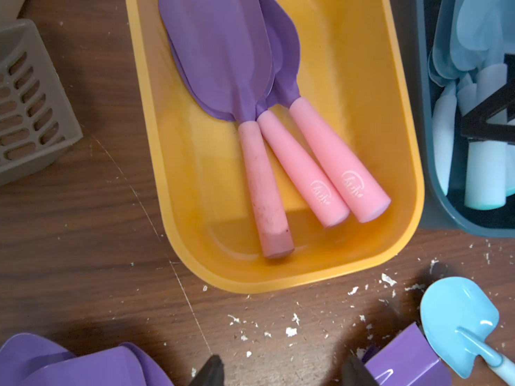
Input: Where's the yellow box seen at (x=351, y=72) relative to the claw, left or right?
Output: right
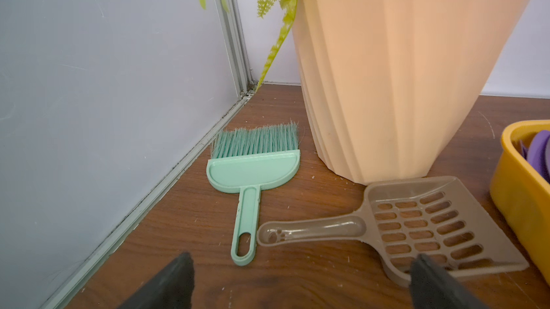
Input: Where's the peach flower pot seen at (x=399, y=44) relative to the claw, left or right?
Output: right
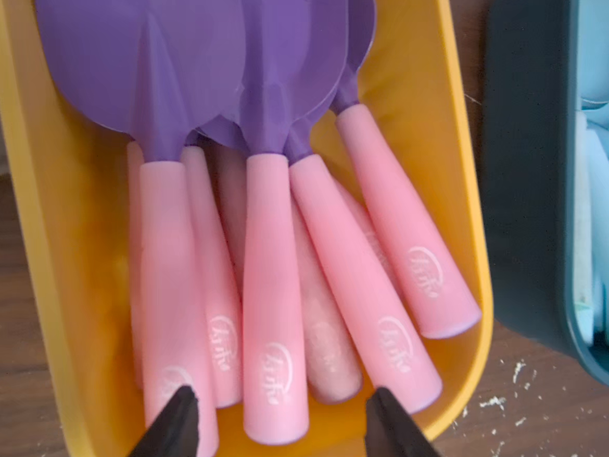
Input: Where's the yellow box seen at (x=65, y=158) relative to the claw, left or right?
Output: left
